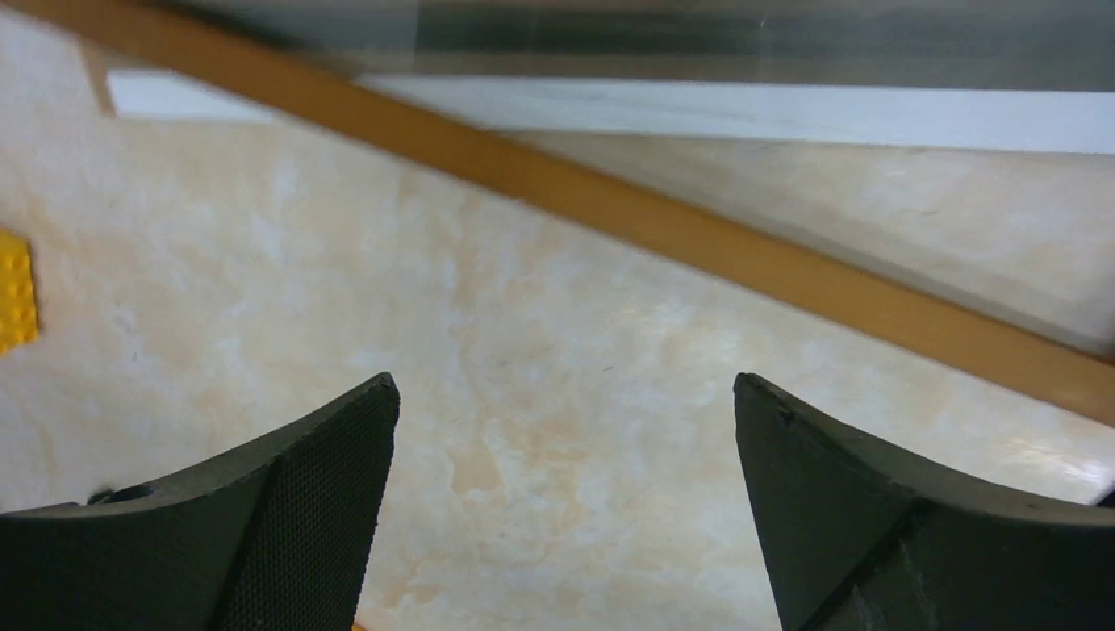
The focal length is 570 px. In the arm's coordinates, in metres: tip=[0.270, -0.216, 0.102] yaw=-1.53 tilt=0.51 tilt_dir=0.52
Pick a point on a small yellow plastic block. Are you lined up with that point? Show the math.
Small yellow plastic block: at (17, 285)
Spot straight below the gripper: (622, 276)
Offset right in the image ≈ -0.309 m
Offset up in the image ≈ -0.025 m
Image right, in the arm's axes = (cos(yaw), sin(yaw)) = (cos(-1.53), sin(-1.53)) = (0.041, -0.999)
Image up, in the arm's axes = (-sin(yaw), cos(yaw)) = (0.999, 0.041)
Move = offset right × image right + offset up × image up = -0.309 × (0.041, -0.999) + (-0.025) × (0.999, 0.041) = (-0.038, 0.308) m
New position = tip + move = (0.270, -0.216) + (-0.038, 0.308) = (0.232, 0.092) m
Distance to move = √((-0.038)² + 0.308²) = 0.310 m
Lined up (within 0.02 m)? 0.310 ≥ 0.02, so no
